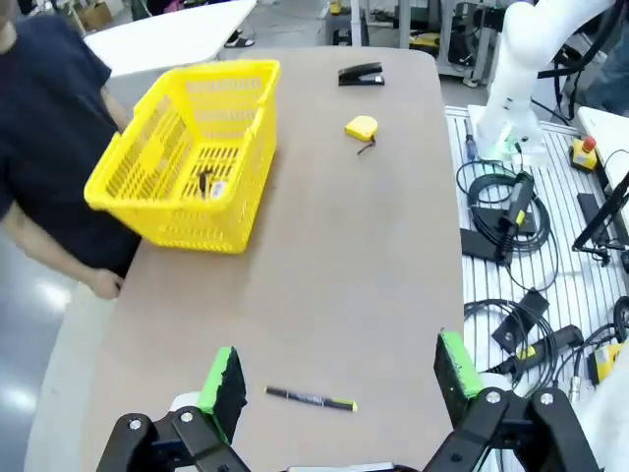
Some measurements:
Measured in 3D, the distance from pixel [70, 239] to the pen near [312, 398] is 62cm.
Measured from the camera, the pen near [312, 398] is 47cm away.
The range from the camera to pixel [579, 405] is 47cm.
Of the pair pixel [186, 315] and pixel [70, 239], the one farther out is pixel [70, 239].
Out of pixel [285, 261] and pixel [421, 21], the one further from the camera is pixel [421, 21].
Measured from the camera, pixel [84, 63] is 59cm away.
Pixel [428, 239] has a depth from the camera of 59cm.
